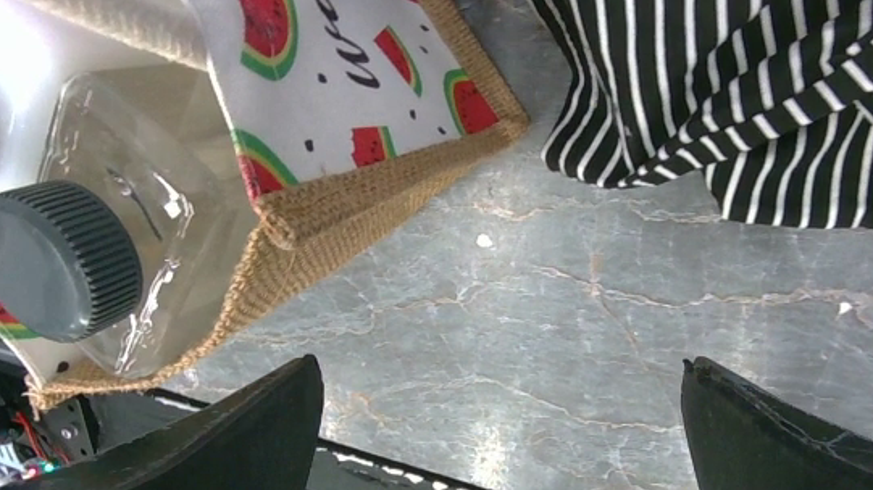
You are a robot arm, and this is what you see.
Estimate the distance between the fingertips and the bag at (357,120).
About 3.5 inches.
Give me the fingertip distance to the grey cap.
About 3.8 inches.
